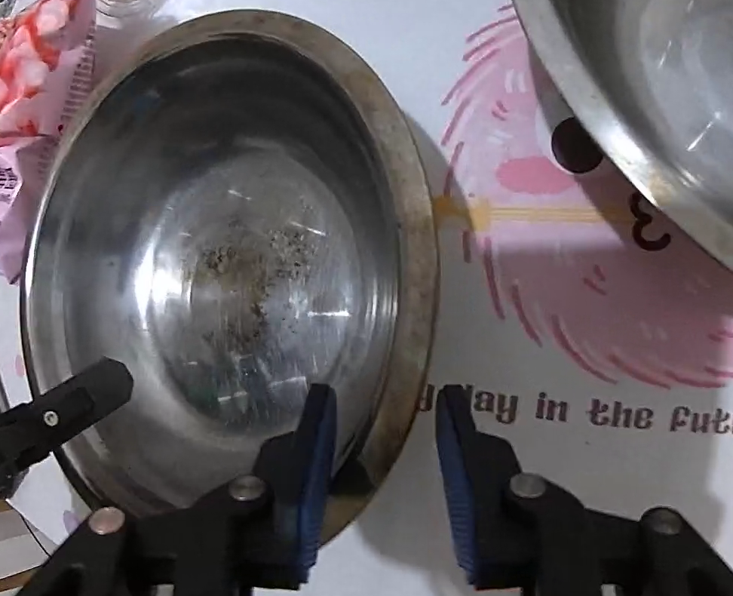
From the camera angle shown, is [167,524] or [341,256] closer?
[167,524]

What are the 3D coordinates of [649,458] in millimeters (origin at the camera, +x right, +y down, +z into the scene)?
(88, 51, 120)

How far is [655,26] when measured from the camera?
121 mm

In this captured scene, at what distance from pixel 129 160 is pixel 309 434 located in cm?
14.2

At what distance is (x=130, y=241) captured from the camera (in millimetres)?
184

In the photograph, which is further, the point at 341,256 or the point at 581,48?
the point at 341,256

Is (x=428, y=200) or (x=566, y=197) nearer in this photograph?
(x=428, y=200)

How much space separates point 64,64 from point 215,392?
0.172 m

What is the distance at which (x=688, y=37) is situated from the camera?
4.58 inches

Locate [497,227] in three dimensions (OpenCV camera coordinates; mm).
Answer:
(42, -22, 143)

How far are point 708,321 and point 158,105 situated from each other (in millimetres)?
208

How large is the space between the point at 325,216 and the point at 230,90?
0.058 meters

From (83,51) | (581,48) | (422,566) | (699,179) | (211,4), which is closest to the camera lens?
(581,48)

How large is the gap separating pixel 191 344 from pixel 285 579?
0.428 ft

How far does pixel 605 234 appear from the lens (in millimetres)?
129

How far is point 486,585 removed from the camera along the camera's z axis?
2.60 inches

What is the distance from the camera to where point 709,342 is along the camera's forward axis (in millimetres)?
114

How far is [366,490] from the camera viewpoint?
0.338ft

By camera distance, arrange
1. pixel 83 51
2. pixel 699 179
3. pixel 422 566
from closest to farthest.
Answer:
pixel 699 179 < pixel 422 566 < pixel 83 51

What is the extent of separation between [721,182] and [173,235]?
0.209 m

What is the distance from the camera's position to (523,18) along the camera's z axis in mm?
91

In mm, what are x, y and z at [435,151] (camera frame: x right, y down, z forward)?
(23, -50, 152)

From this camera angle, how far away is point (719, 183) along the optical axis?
0.374ft
